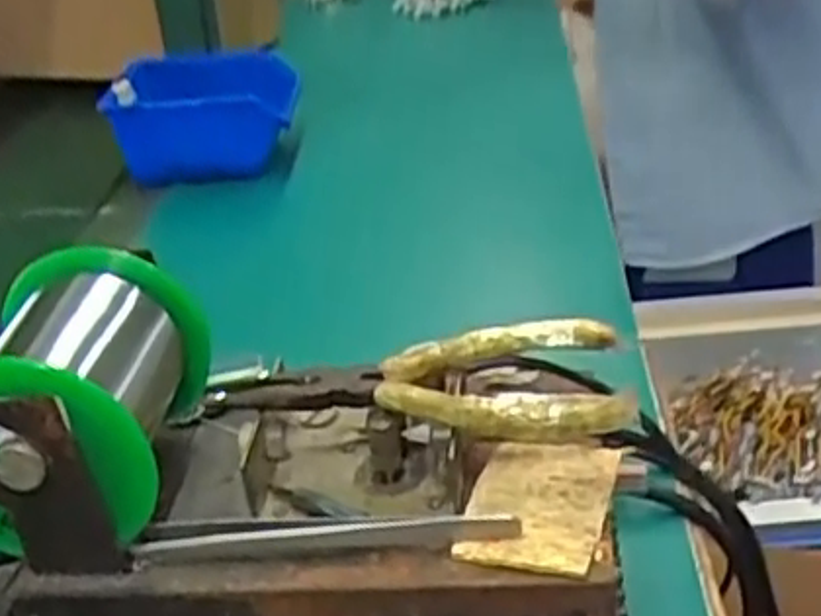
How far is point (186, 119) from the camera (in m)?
0.796
